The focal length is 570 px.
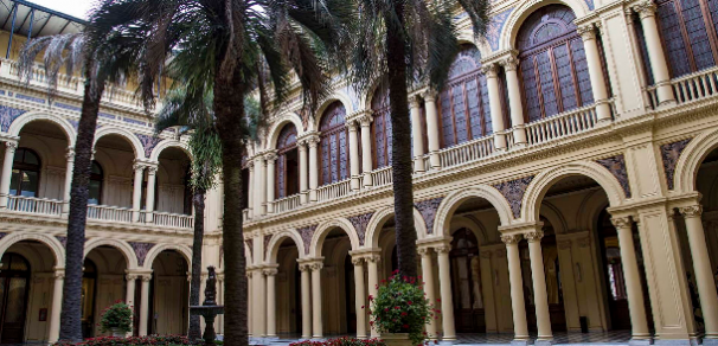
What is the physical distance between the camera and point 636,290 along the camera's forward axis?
13383mm

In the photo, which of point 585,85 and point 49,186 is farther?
point 49,186

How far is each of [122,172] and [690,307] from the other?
79.5 ft

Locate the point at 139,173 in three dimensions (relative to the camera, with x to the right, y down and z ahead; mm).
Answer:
(-9513, 26, 24484)

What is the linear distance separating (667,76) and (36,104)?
2159 cm

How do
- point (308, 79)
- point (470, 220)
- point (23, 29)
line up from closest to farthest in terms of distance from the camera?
point (308, 79) < point (470, 220) < point (23, 29)

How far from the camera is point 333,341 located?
11500mm

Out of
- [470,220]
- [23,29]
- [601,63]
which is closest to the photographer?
[601,63]

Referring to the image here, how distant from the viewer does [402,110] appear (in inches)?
464

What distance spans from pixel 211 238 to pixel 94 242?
5.28 metres

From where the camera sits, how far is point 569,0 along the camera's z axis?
1571cm

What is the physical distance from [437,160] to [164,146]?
13.7m

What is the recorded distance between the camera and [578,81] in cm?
1591

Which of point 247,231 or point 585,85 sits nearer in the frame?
point 585,85

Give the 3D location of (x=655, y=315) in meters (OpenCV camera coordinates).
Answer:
(6.70, 3.22, 12.77)

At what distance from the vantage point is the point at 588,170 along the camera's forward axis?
47.6 feet

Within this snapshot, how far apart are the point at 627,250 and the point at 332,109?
1280 centimetres

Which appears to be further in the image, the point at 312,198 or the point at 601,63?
the point at 312,198

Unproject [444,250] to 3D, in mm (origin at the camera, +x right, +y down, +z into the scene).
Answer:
(2636, 2382, 17359)

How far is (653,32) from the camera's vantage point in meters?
14.1

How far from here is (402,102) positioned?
11.8m

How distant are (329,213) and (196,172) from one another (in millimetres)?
5108

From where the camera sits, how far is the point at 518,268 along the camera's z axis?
15492mm
